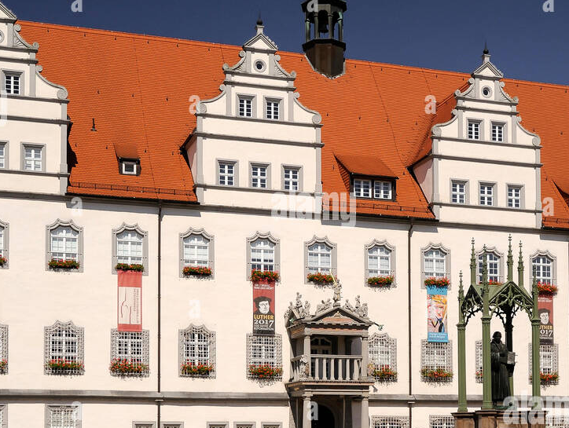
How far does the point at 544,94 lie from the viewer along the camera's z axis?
2103 inches

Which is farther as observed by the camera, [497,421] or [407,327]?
[407,327]

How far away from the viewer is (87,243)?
40994mm

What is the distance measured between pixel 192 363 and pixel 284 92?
11.1 metres

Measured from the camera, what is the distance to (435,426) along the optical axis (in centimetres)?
4428

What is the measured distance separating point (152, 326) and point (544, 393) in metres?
16.3

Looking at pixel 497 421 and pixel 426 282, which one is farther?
pixel 426 282

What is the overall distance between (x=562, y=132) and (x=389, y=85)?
8.30m

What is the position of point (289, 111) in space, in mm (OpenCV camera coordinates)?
(200, -3947, 44007)

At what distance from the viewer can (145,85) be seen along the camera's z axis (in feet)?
153

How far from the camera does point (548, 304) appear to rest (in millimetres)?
46372

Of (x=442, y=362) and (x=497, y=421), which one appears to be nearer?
(x=497, y=421)

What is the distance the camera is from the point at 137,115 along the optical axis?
45.1m

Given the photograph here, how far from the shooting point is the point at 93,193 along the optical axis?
41.2m

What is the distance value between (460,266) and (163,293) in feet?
39.9

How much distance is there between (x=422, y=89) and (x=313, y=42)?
5.37 meters

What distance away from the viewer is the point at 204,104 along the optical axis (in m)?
42.9

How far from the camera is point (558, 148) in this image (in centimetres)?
5092

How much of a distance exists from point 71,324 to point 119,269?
102 inches

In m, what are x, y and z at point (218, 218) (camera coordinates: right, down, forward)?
(-2.46, 0.18, 42.71)

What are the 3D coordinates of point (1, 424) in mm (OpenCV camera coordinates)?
(-9690, 7227, 39018)
